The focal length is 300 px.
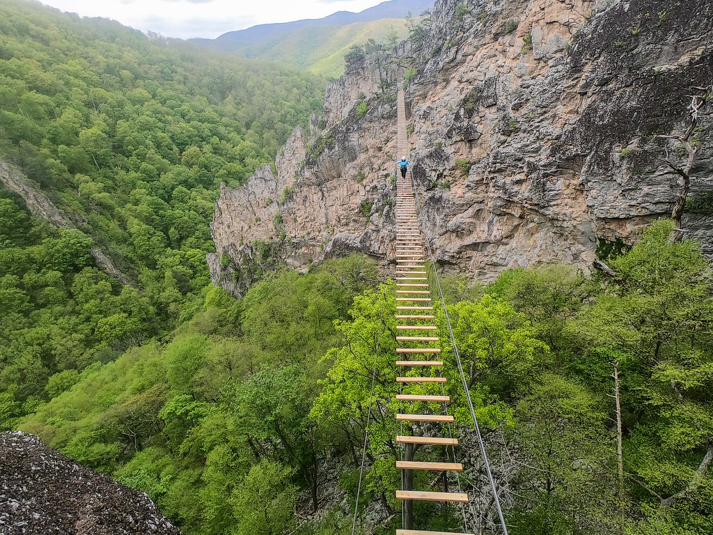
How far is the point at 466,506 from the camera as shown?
34.5ft

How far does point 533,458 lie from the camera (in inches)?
377

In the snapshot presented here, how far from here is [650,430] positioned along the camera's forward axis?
761 centimetres

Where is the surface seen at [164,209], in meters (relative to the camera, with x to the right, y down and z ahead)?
(-39.27, -11.90, 62.12)

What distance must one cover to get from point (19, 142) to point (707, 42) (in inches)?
3216

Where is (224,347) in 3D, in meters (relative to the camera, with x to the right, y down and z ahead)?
(-8.48, 5.17, 19.50)

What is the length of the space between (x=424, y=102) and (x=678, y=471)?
27541 millimetres

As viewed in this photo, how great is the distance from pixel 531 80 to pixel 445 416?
18.8 meters

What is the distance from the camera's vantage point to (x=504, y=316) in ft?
33.2

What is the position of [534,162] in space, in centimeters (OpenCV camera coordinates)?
(904, -533, 1543)

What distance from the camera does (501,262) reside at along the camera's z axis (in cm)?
1778

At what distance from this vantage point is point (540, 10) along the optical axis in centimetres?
1717

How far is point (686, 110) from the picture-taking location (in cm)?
1039

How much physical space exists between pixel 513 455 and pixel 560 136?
1406 cm

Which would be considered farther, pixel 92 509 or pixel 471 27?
pixel 471 27

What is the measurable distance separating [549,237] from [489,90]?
10.1 metres

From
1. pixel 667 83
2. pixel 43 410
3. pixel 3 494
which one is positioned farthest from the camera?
pixel 43 410

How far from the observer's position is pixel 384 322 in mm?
10078

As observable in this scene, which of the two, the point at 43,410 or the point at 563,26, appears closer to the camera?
the point at 563,26

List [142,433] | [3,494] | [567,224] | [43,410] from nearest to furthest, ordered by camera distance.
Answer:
[3,494]
[567,224]
[142,433]
[43,410]

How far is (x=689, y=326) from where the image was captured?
24.9ft

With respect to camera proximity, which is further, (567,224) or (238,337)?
(238,337)

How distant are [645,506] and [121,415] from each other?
2447 centimetres
